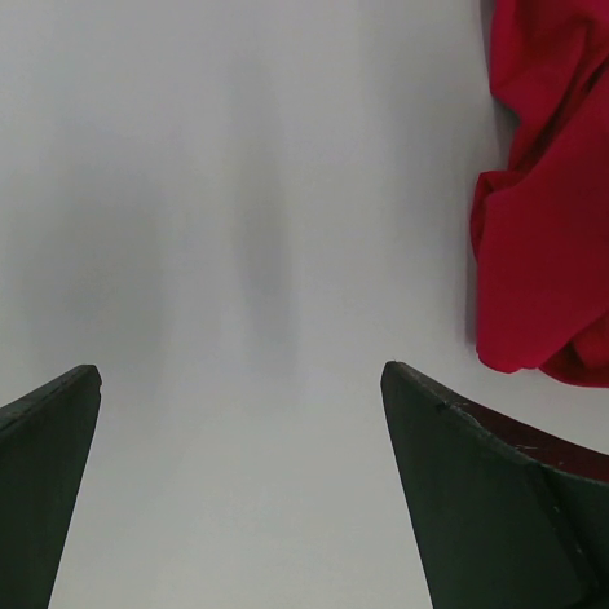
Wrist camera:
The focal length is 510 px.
Relative to the jaws, the side-to-side position of the cloth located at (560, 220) is 19 centimeters to the right.
From the viewpoint of this photo, the cloth is 29 centimeters away.
